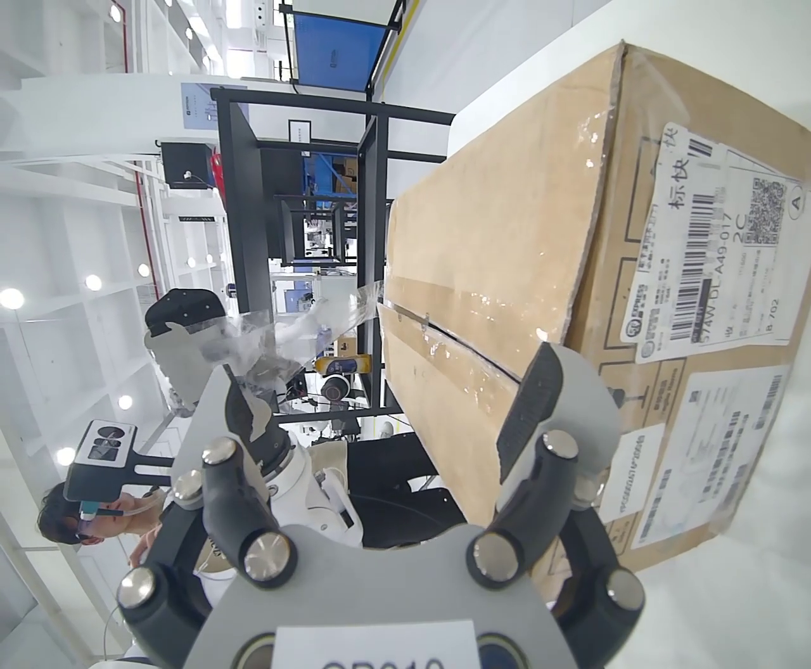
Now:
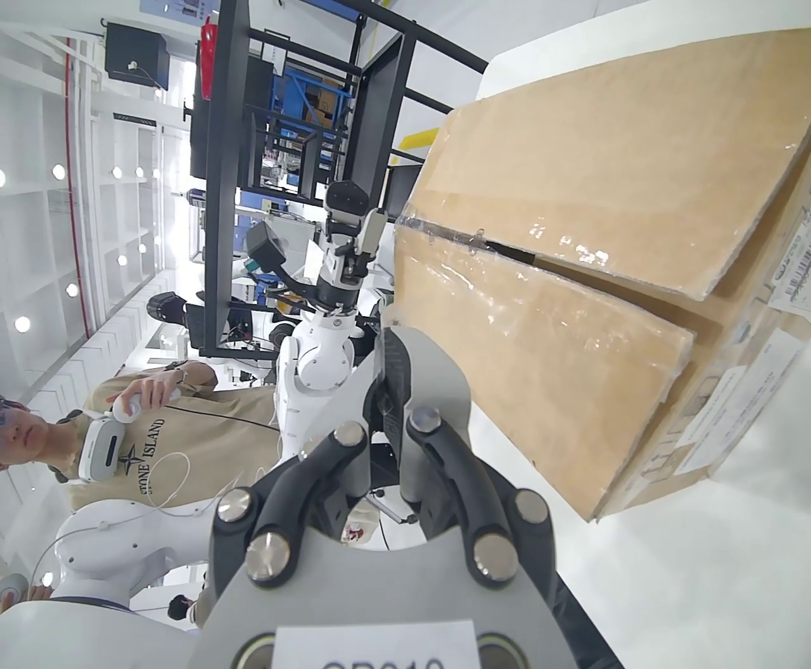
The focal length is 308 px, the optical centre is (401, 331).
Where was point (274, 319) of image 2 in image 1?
[323, 375]
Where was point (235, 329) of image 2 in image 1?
[291, 389]
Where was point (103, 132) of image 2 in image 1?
[176, 231]
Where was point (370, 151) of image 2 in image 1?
[373, 217]
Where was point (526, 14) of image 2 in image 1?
[508, 44]
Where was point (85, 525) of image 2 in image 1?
hidden
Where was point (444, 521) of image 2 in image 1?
on the gripper
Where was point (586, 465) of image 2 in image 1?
hidden
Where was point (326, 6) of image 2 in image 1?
[337, 84]
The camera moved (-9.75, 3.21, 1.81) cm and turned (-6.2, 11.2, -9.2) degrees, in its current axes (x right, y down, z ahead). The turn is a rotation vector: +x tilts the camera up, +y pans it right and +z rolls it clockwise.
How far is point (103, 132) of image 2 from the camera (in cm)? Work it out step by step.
Same point in image 1: (176, 231)
Lens distortion: too large to triangulate
Depth by eye ≈ 374.2 cm
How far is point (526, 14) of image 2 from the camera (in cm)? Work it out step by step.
Same point in image 1: (508, 44)
Lens distortion: too large to triangulate
Depth by eye ≈ 128.2 cm
